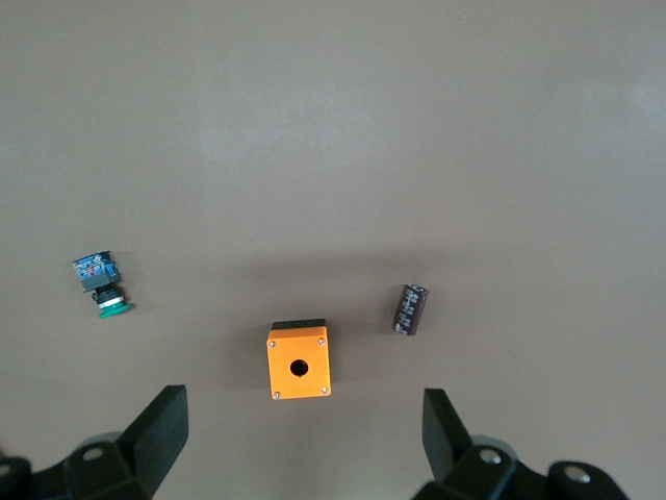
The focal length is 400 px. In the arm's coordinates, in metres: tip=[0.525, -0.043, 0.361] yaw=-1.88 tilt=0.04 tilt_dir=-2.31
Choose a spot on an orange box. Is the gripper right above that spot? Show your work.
Orange box: at (297, 344)
Going straight down, the gripper lands at: (313, 260)
Offset right in the image ~ -0.021 m
Offset up in the image ~ -0.092 m
Image right, in the arm's axes = (cos(yaw), sin(yaw)) = (cos(-1.88), sin(-1.88)) = (-0.304, -0.953)
Image up, in the arm's axes = (-sin(yaw), cos(yaw)) = (0.953, -0.304)
Move = offset right * image right + offset up * image up = -0.021 * (-0.304, -0.953) + (-0.092) * (0.953, -0.304) = (-0.081, 0.048) m
New position = tip + move = (0.525, -0.043) + (-0.081, 0.048) = (0.444, 0.005) m
Length of the move = sqrt((-0.081)**2 + 0.048**2) = 0.094 m
Lined up (within 0.02 m)? 0.094 >= 0.02, so no
